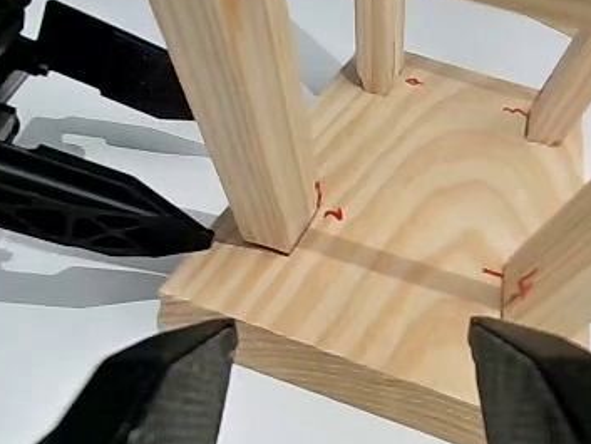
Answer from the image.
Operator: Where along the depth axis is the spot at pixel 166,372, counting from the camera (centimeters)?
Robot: 7.2 centimeters
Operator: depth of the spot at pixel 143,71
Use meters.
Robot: 0.230 meters
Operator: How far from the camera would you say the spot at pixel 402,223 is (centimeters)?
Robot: 20.0 centimeters
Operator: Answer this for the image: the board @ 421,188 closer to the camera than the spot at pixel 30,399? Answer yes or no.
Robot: no
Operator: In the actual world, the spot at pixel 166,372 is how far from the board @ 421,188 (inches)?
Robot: 6.6 inches
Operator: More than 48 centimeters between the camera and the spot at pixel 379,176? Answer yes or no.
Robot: no
